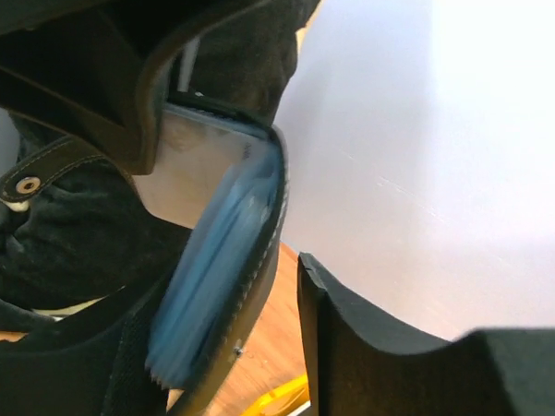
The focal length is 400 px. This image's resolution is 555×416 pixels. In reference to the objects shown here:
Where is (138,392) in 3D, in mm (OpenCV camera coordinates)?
(-31, 41, 87)

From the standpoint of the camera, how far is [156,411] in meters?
0.10

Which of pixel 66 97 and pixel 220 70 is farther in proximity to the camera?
pixel 220 70

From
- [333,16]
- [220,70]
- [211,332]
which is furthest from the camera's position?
[333,16]

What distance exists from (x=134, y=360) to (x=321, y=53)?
764 millimetres

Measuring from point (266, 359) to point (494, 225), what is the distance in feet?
1.44

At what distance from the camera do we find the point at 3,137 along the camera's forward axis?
1.501 ft

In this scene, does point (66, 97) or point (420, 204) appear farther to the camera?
point (420, 204)

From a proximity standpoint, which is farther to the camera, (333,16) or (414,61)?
(333,16)

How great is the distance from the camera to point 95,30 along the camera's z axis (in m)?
0.09

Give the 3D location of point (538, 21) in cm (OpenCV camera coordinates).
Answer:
(39.5, -28.2, 61.8)

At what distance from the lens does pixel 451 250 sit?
2.358 feet

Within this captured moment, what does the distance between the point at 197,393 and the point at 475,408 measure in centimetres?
7.6

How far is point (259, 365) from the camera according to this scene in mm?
540

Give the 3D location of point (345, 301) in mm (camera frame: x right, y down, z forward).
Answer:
(16, 23, 97)

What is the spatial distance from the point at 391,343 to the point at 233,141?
0.257 ft

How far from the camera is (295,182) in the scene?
833 mm

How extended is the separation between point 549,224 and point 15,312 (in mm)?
753

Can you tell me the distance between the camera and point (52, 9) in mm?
65

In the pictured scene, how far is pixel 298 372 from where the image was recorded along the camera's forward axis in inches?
22.44

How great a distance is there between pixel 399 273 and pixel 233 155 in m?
0.70

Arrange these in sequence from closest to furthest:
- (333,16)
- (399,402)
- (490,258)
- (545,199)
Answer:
(399,402) → (545,199) → (490,258) → (333,16)

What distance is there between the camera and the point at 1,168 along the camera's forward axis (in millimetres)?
477
